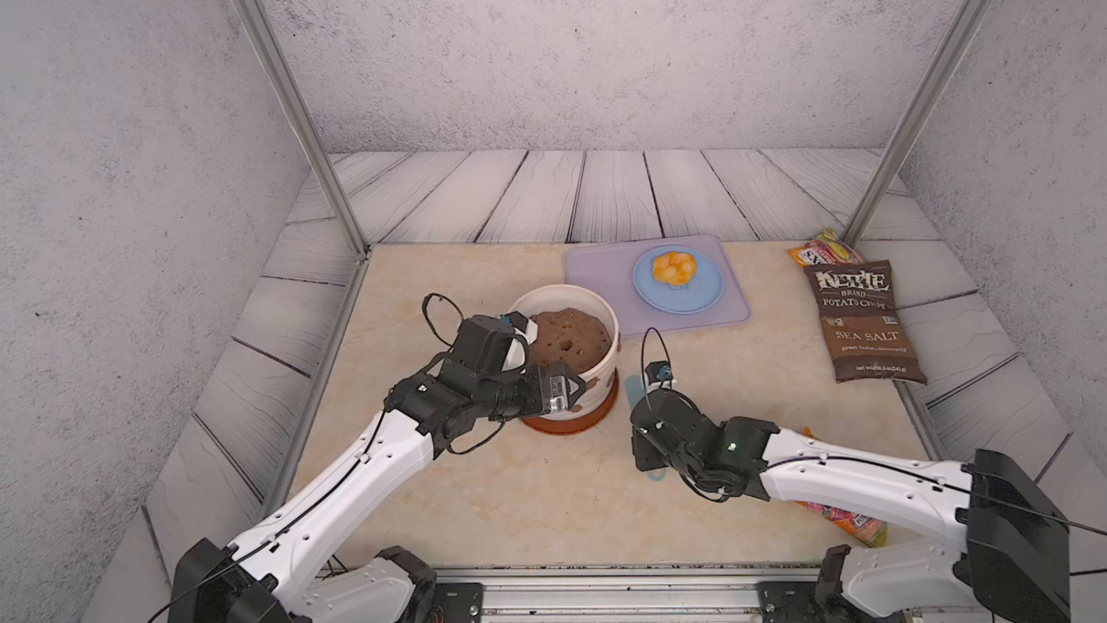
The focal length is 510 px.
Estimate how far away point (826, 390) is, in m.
0.99
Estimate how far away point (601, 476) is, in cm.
88.3
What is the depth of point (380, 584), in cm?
59.4
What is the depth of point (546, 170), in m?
1.11
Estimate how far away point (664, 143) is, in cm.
106.5
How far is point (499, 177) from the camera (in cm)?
112.5
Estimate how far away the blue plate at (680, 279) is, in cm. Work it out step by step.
Edges: (634, 279), (725, 279)
True size ≈ 19.9 cm
Size in the image = 725 − 634 = 91 px
Distance = focal length × true size / size in the image = 510 × 19.9 / 91 = 111.5 cm
